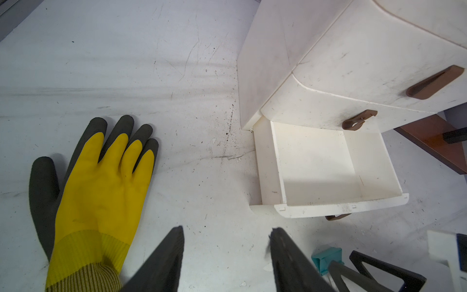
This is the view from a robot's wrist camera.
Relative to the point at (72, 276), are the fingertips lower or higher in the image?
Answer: higher
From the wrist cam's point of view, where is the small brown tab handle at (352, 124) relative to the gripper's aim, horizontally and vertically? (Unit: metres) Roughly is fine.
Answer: right 0.18 m, then up 0.00 m
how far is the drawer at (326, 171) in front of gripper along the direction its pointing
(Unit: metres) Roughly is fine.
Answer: 0.22 m
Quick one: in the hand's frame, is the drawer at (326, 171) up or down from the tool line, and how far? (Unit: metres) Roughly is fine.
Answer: down 0.12 m
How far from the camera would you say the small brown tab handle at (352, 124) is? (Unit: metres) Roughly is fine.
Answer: 0.24 m
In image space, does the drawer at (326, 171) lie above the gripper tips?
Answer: yes
